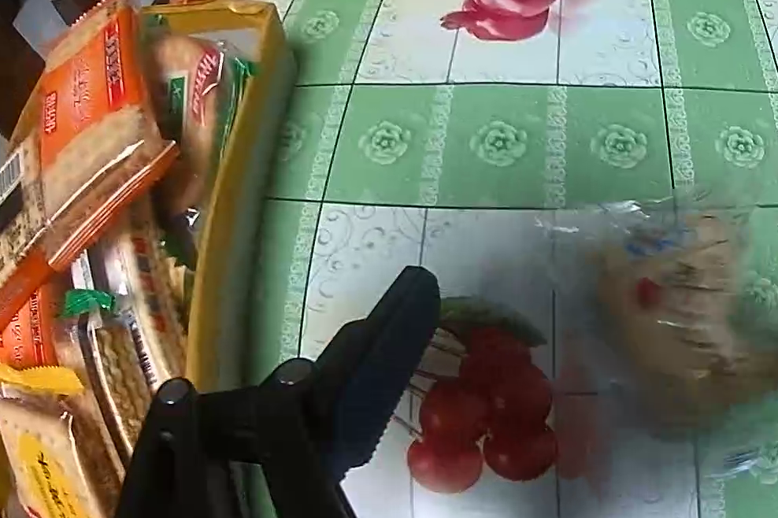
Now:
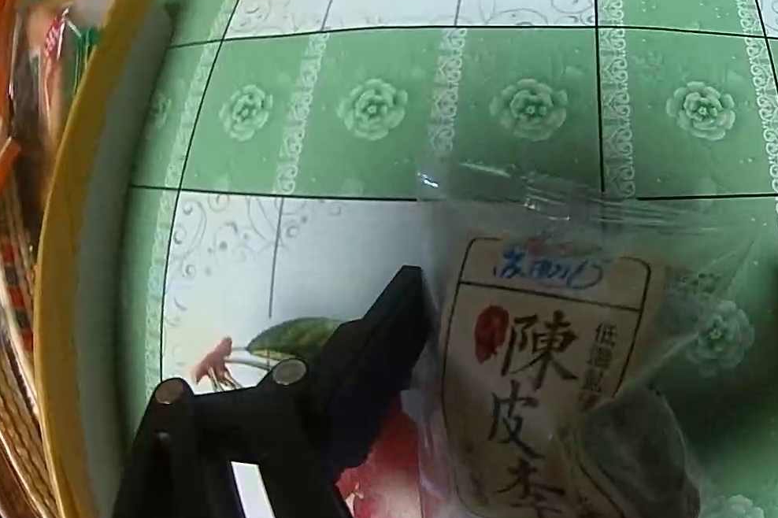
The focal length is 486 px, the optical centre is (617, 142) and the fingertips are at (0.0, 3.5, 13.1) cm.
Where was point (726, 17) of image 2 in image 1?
[754, 79]
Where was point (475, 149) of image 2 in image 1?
[579, 175]
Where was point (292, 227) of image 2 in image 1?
[436, 230]
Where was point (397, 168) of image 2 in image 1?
[523, 187]
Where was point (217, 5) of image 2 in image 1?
[341, 54]
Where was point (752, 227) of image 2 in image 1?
out of view
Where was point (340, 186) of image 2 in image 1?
[477, 200]
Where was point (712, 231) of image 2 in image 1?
[751, 231]
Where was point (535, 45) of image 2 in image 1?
[618, 100]
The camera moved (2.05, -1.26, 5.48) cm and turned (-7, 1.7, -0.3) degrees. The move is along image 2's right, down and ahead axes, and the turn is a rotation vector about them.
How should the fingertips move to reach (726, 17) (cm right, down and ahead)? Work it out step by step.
In image 1: (754, 79)
Lens distortion: too large to triangulate
Depth by eye ≈ 16.4 cm
Right of the camera ≈ 3.8 cm
Down from the camera ≈ -4.4 cm
Offset = (right, down, depth) - fingertips = (3.8, -4.4, 16.4) - (0.0, 3.5, 13.1) = (3.8, -7.9, 3.3) cm
Would the fingertips close on that exact spot? no
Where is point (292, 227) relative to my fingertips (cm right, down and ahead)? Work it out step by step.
In image 1: (436, 230)
Lens distortion: too large to triangulate
Depth by eye ≈ 11.3 cm
Right of the camera ≈ -9.2 cm
Down from the camera ≈ 2.4 cm
Offset = (right, down, depth) - fingertips = (-9.2, 2.4, 11.3) - (0.0, 3.5, 13.1) = (-9.2, -1.1, -1.8) cm
Would the fingertips close on that exact spot? no
